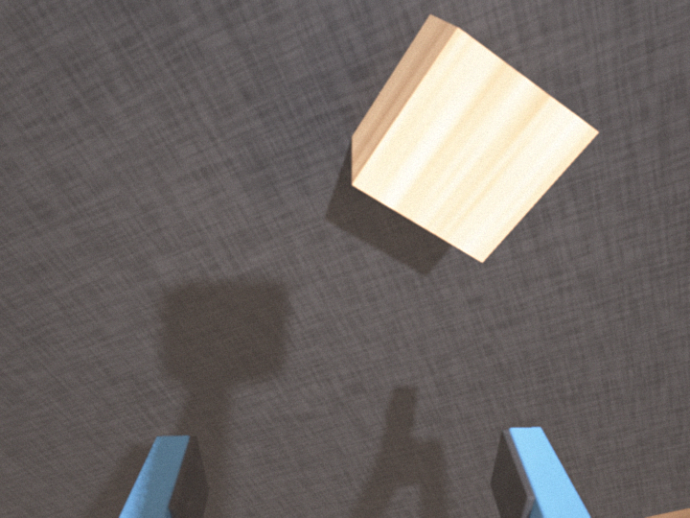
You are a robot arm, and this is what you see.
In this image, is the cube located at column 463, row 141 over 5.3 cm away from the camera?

yes

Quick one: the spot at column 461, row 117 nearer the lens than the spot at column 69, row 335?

yes

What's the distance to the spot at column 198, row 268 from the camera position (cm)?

18.2

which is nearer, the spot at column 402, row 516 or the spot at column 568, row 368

spot at column 568, row 368

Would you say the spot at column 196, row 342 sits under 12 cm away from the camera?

no

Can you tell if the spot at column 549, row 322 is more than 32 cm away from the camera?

no

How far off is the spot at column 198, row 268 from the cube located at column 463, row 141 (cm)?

11.1

